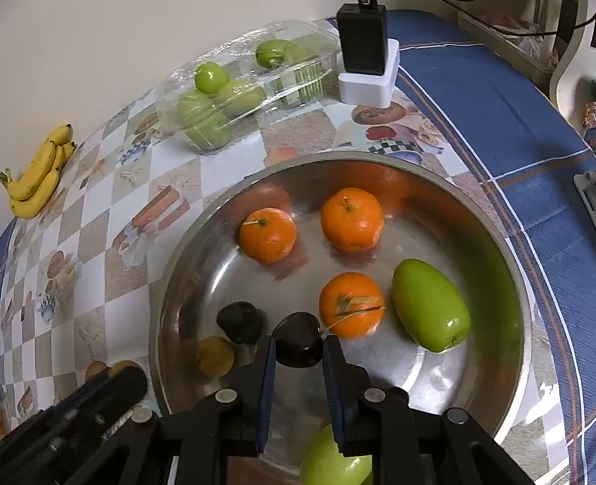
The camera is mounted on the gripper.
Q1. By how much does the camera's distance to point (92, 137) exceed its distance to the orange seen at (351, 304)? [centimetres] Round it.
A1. 25

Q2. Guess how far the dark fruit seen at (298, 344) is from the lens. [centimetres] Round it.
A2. 12

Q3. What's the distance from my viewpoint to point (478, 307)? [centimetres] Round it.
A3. 14

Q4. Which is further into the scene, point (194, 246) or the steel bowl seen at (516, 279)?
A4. point (194, 246)

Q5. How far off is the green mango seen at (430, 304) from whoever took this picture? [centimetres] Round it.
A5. 13

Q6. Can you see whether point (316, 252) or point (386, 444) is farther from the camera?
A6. point (316, 252)

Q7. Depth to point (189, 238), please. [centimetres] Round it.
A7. 18

